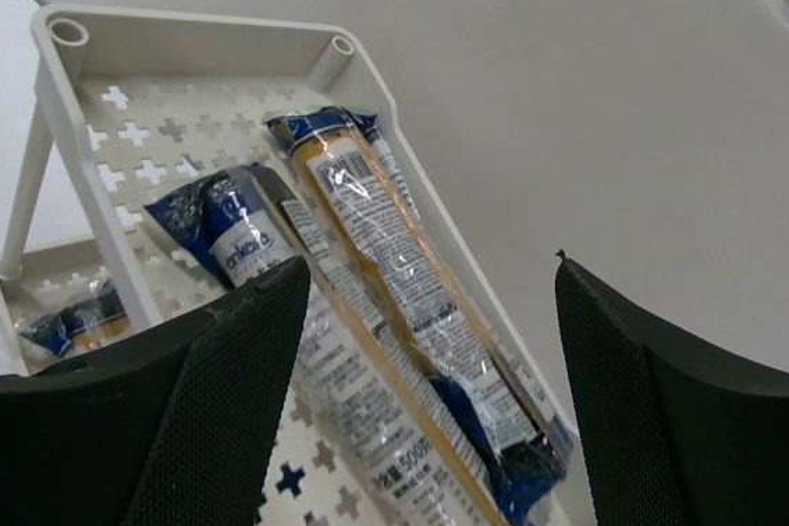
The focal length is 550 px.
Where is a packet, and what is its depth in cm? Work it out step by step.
Pixel: (333, 159)
Edges: (315, 113), (548, 491)
Size in pixels = sqrt((548 - 315)^2 + (491 - 113)^2) = 444 px
Physical size: about 26.0 cm
Distance = focal length * physical size / size in pixels = 550 * 26.0 / 444 = 32.2 cm
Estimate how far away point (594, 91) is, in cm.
41.8
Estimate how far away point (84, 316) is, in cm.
41.3
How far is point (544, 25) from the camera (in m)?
0.41
